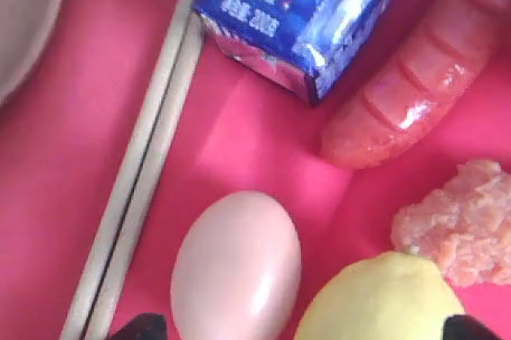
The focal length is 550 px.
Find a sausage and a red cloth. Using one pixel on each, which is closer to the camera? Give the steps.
Sausage: pixel (452, 44), depth ≈ 18.0 cm
Red cloth: pixel (29, 177), depth ≈ 21.1 cm
Compare the depths: 18.0 < 21.1
Closer: sausage
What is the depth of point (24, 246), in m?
0.209
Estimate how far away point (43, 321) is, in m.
0.207
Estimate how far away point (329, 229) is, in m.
0.203
